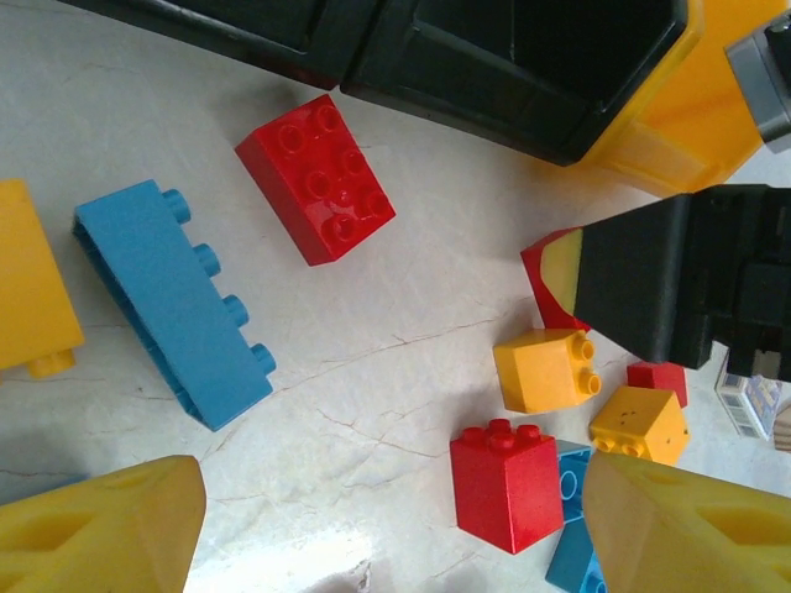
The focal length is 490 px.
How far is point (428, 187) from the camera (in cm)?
20.9
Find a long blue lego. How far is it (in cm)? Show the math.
Location: (174, 303)
Opposite edges: (115, 193), (245, 409)
Size in pixels = sqrt((245 - 115)**2 + (409 - 193)**2) = 252 px
Physical size ~ 6.2 cm
Distance = focal length * physical size / size in pixels = 490 * 6.2 / 252 = 12.1 cm
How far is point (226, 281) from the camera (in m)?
0.159
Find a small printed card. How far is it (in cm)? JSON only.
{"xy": [748, 400], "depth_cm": 34.7}
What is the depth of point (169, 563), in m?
0.080
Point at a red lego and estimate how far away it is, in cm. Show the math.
Location: (315, 179)
Opposite edges: (279, 118), (354, 248)
Size in pixels = sqrt((354 - 279)**2 + (248 - 118)**2) = 150 px
Physical size ~ 4.7 cm
Distance = focal length * physical size / size in pixels = 490 * 4.7 / 150 = 15.4 cm
